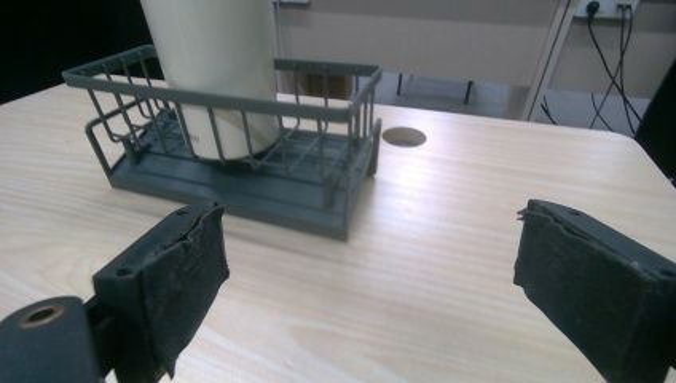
Where in the image can you see the basket?
x=238, y=187
